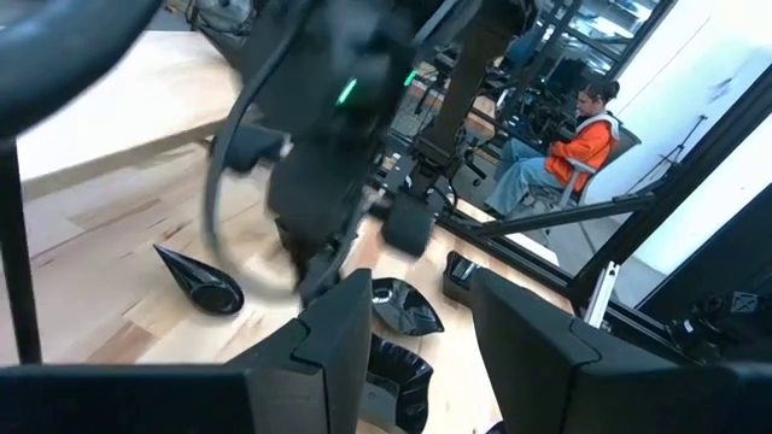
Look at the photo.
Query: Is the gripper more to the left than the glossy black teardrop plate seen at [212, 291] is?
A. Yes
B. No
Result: B.
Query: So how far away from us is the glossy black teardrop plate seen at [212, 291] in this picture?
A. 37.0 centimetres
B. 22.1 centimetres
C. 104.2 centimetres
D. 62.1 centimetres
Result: A.
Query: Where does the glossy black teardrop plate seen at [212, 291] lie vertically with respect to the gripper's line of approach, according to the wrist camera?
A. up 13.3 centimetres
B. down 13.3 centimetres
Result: B.
